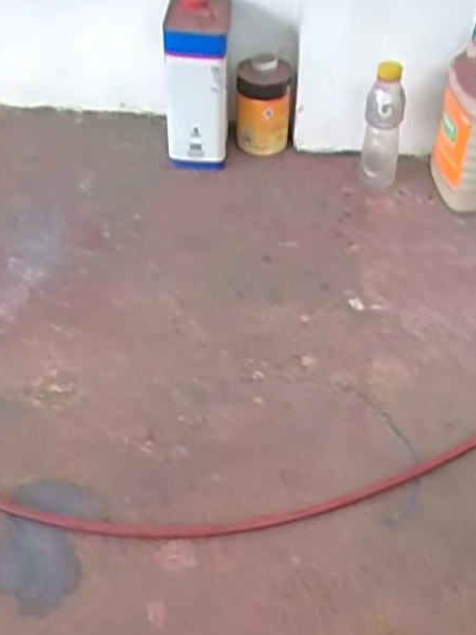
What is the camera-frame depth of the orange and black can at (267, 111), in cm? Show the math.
Opposite edges: (263, 53), (263, 156)
Physical size parallel to the image plane ≈ 19.0 cm
Apparent size = 156 − 53 = 103 px
Focal length ≈ 680 px
Distance from the camera = focal length × physical size / apparent size = 680 × 19.0 / 103 = 125.4 cm
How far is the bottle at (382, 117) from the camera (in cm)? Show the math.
Opposite edges: (392, 59), (373, 187)
Physical size parallel to the image plane ≈ 22.2 cm
Apparent size = √((392 − 373)² + (187 − 59)²) = 129 px
Distance from the camera = focal length × physical size / apparent size = 680 × 22.2 / 129 = 117.0 cm
